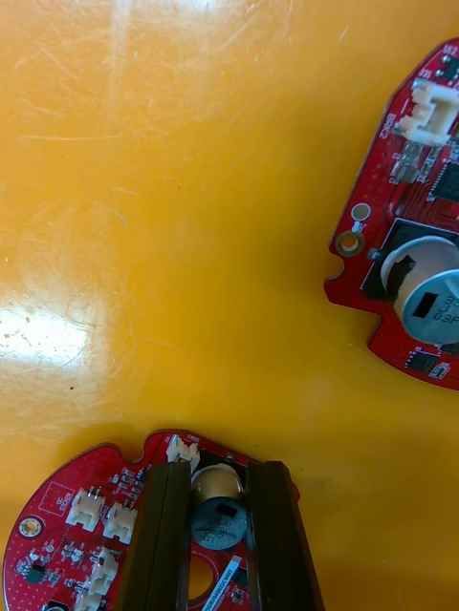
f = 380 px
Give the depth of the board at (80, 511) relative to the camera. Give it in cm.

10.4cm

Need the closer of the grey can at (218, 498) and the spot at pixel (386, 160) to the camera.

The spot at pixel (386, 160)

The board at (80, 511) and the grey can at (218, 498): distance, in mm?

42mm

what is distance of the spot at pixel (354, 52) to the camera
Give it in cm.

6.8cm

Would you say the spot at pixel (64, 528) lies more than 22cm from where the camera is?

No

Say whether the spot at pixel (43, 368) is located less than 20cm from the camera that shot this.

Yes

